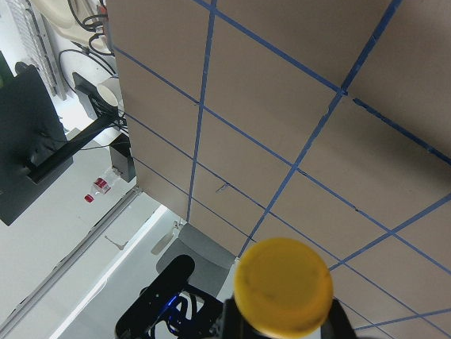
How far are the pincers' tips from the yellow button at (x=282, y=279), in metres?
I estimate 0.026 metres.
